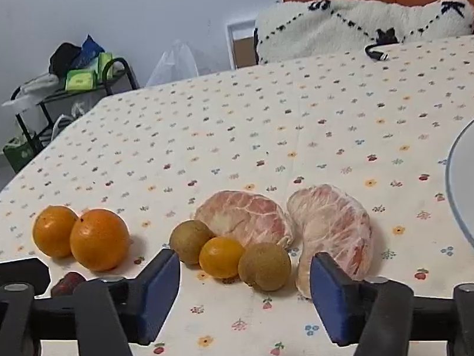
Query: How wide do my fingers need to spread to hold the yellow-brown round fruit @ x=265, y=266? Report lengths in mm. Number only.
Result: 27
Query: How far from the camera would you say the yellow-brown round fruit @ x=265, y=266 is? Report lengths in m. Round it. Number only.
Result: 0.22
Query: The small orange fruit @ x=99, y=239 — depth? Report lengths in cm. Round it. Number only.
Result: 26
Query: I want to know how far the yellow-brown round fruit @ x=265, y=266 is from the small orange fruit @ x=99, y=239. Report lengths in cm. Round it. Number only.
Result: 11
